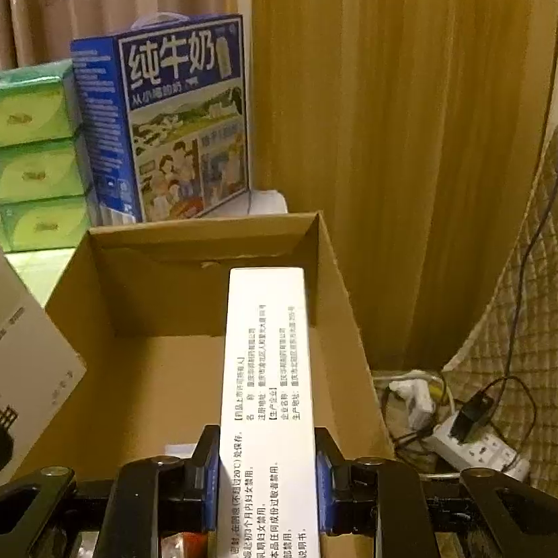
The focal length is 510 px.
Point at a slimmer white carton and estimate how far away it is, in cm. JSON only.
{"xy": [267, 498], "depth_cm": 11.6}
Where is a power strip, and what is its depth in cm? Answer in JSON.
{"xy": [485, 449], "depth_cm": 67.8}
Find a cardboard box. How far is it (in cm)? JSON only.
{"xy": [163, 91], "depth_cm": 56.2}
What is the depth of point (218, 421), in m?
0.424
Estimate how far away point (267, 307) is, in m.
0.155
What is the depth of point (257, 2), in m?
0.596
